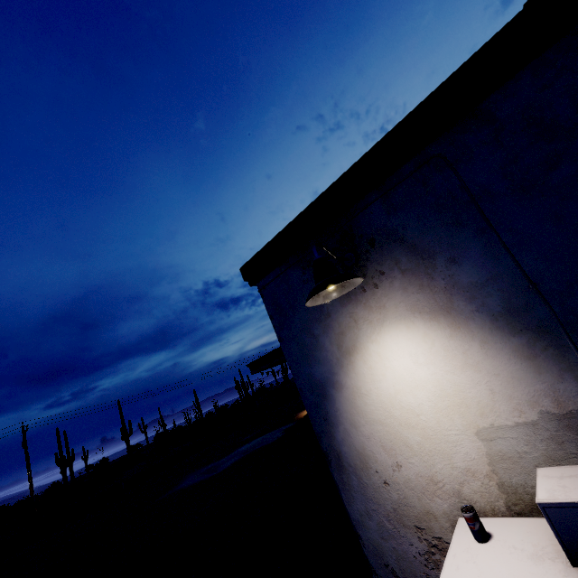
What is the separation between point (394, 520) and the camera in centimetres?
245

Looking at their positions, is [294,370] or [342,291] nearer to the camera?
[342,291]

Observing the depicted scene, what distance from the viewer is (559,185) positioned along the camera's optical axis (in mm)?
1687

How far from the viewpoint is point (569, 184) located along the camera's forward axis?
1.66 metres

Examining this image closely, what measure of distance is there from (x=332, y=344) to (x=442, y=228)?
1.37m

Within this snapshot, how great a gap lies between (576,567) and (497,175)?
216 centimetres

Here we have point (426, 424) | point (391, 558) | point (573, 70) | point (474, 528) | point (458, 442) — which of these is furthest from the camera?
point (391, 558)

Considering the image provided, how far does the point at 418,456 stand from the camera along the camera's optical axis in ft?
7.52

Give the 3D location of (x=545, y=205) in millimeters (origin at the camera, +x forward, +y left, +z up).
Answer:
(1732, -1535, 501)

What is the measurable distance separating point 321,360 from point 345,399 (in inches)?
16.4

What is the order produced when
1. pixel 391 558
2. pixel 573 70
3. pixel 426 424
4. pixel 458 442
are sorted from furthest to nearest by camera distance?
pixel 391 558, pixel 426 424, pixel 458 442, pixel 573 70

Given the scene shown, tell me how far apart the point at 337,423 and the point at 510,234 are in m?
2.11

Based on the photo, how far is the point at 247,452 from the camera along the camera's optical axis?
1631cm

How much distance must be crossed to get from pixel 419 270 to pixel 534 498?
1.62 m

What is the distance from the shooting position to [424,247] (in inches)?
86.1

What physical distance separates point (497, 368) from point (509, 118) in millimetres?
1608

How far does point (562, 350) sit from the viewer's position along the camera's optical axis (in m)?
1.72

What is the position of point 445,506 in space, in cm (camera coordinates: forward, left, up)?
(218, -118, -164)

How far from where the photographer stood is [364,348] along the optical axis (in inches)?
100

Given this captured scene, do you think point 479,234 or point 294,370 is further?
point 294,370

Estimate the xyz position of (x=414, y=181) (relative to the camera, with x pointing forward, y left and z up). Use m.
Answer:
(2.21, -0.96, 0.82)

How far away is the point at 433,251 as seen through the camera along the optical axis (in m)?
2.14
